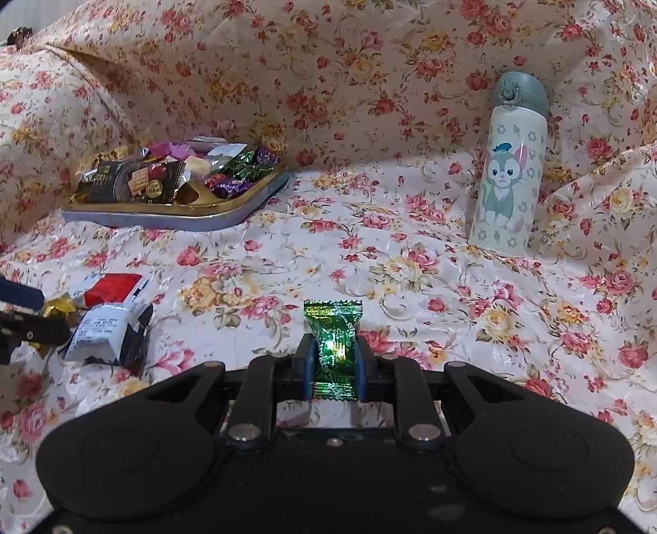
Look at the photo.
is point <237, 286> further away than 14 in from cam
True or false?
False.
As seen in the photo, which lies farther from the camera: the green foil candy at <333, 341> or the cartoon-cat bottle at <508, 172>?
The cartoon-cat bottle sits farther back.
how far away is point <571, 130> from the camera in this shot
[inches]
I'd estimate 9.0 in.
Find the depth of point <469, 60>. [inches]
Roughly 9.7 in.
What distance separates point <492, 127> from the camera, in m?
0.256 m, roughly.
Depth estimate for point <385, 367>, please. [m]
About 0.096 m.
